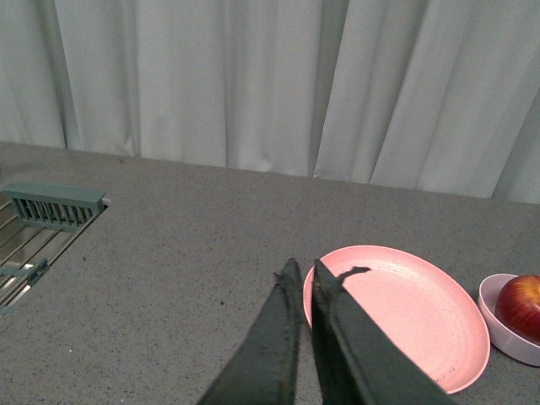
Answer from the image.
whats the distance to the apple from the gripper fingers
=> 429 mm
